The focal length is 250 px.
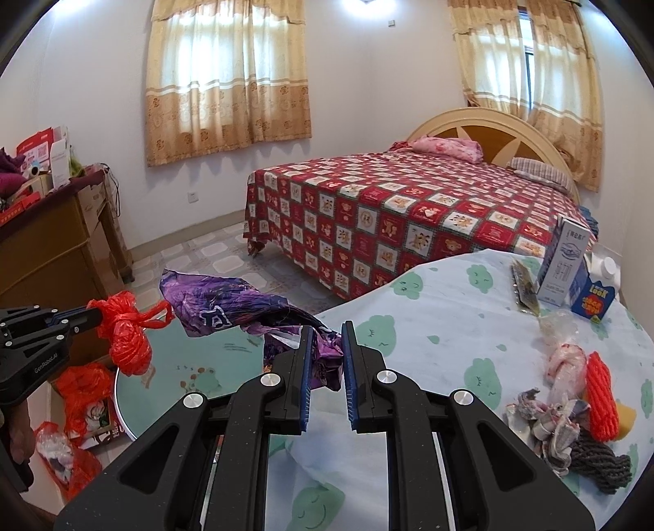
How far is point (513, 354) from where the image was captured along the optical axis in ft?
0.688

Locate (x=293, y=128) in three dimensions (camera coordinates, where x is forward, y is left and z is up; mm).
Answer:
(2133, 290, 1330)

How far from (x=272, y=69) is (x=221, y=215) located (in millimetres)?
1444

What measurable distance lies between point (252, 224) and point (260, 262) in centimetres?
27.2

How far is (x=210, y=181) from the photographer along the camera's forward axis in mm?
1897

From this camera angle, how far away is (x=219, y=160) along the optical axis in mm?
1867

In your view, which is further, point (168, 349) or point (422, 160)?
point (422, 160)

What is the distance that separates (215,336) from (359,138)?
116.80 inches

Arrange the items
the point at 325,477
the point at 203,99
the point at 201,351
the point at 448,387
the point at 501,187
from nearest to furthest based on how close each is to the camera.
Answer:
1. the point at 325,477
2. the point at 448,387
3. the point at 201,351
4. the point at 501,187
5. the point at 203,99

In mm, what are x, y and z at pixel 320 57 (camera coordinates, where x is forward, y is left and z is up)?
(1951, 36, 2191)

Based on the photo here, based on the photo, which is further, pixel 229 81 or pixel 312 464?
pixel 229 81

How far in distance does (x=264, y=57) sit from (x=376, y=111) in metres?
1.563

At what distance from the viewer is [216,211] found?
6.772 ft

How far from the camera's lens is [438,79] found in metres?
1.897

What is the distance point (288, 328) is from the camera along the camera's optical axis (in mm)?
136

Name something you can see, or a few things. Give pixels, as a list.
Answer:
- orange foam net (601, 396)
- clear wrapper (568, 364)

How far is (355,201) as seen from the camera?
0.793 m

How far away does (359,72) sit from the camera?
90.57 inches
